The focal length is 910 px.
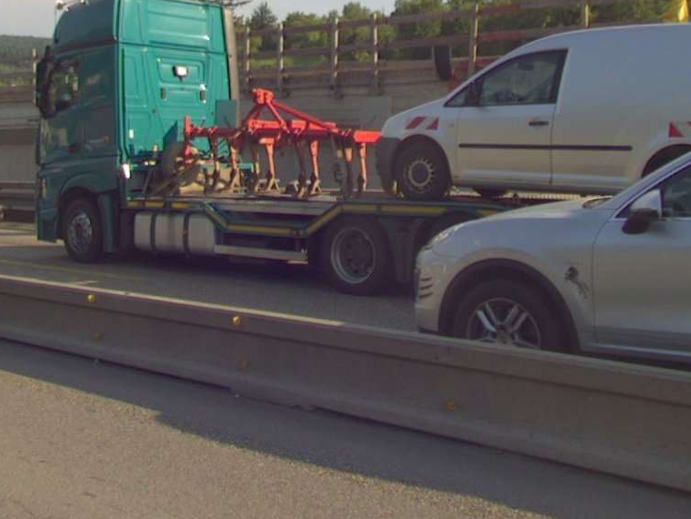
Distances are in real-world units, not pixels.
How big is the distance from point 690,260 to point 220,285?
652 centimetres

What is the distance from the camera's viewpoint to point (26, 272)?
12.0 m

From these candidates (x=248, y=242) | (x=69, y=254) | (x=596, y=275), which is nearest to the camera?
(x=596, y=275)

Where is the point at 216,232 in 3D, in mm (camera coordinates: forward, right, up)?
(11173, -1611, 321)

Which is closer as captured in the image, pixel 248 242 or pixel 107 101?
pixel 248 242

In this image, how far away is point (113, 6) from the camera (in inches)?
473

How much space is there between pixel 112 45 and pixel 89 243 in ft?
8.93

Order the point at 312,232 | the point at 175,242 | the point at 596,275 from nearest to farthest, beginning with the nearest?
the point at 596,275, the point at 312,232, the point at 175,242

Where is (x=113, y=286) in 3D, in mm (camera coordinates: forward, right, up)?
(10632, -2747, -304)

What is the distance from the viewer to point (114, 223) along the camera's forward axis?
1233 centimetres

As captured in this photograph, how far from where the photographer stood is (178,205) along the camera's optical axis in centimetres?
1147

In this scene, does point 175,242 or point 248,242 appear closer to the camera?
point 248,242

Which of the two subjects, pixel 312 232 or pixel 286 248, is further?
pixel 286 248

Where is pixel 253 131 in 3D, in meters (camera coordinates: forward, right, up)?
(11.58, -1.21, 1.60)

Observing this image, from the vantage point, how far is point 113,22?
12.0 metres

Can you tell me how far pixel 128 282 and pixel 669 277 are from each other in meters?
7.43

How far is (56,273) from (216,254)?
7.58ft

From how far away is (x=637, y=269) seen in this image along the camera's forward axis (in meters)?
5.14

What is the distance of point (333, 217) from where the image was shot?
990cm

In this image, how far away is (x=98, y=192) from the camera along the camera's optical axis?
40.7ft

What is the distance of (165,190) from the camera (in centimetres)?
1217

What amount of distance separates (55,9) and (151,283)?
15.7ft

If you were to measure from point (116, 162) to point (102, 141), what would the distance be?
411 mm
